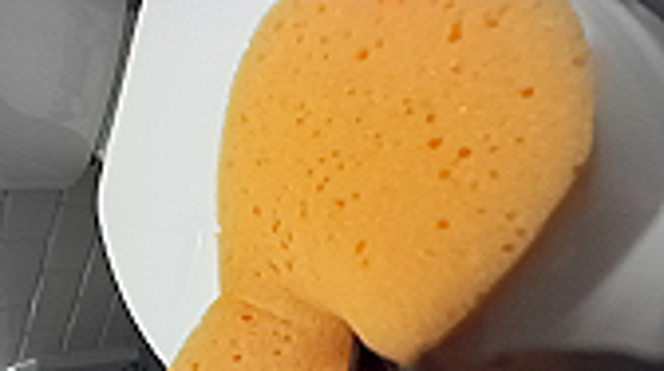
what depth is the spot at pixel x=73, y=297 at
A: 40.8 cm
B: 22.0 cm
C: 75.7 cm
C
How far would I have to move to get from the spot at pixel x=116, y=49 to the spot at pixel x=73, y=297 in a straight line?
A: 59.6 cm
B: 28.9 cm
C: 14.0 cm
A
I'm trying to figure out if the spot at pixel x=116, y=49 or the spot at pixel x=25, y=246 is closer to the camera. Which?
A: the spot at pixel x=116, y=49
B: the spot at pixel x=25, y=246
A
